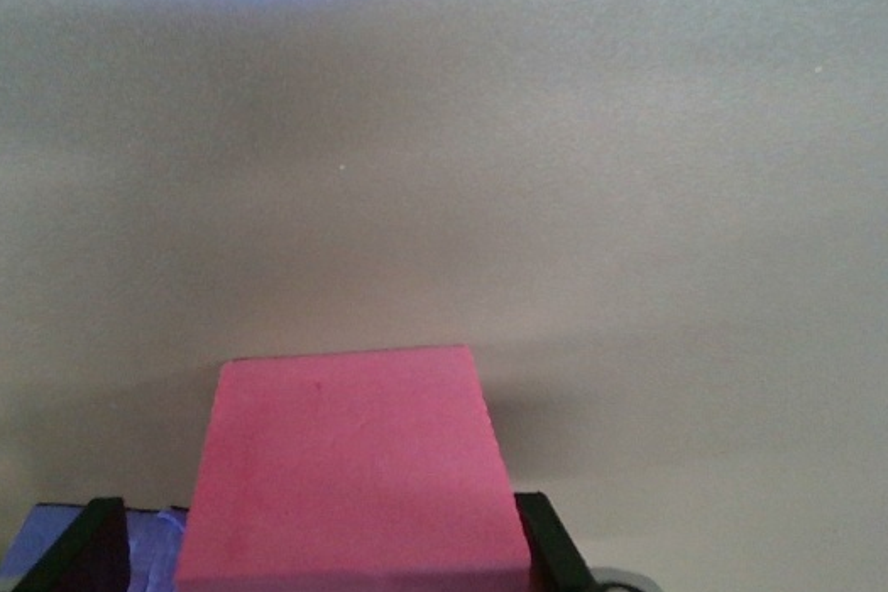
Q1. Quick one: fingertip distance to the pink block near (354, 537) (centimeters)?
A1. 5.2 centimeters

